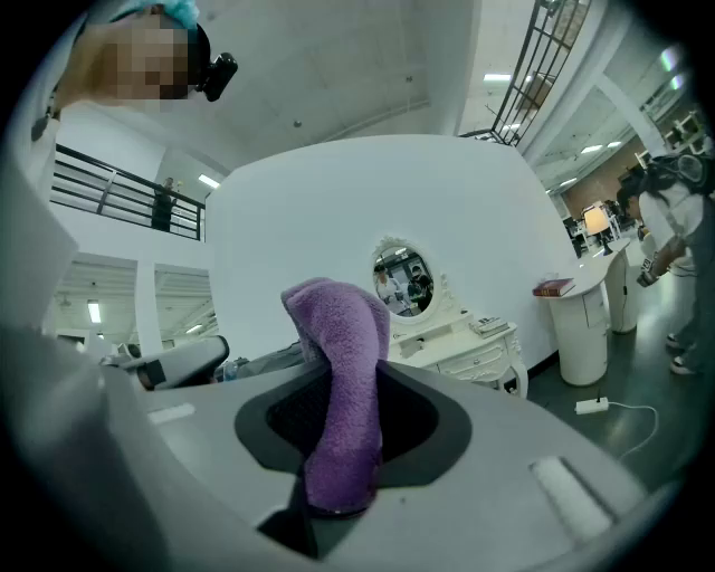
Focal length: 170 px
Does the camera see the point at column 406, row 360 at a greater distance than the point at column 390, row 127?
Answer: no
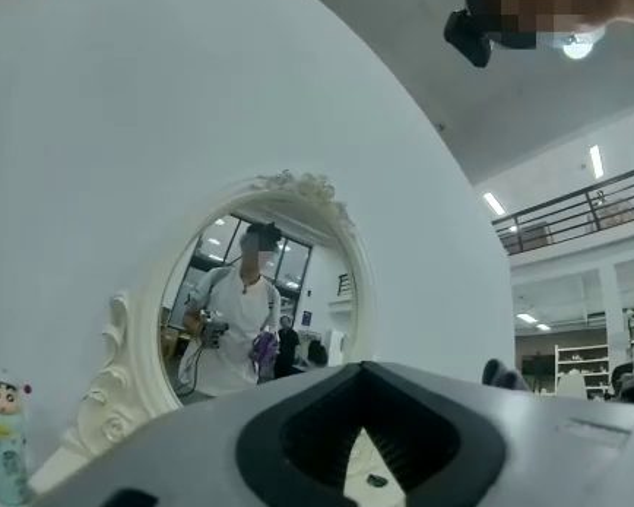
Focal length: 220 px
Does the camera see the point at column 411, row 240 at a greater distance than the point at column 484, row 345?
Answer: no
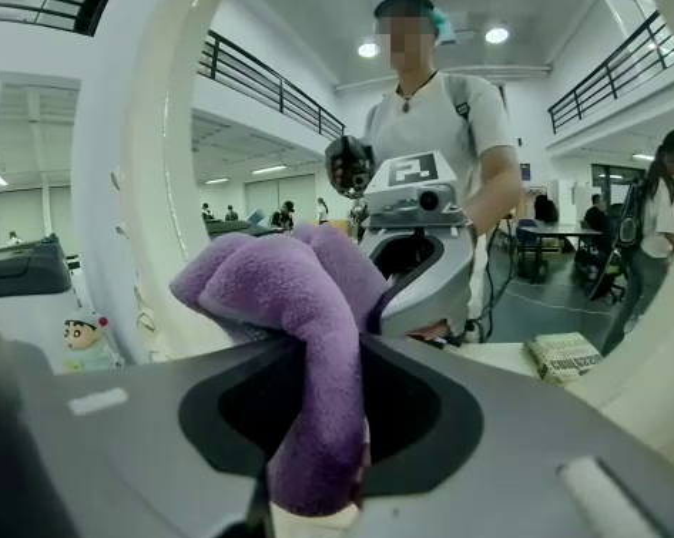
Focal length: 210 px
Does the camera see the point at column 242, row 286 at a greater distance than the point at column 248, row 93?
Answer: no
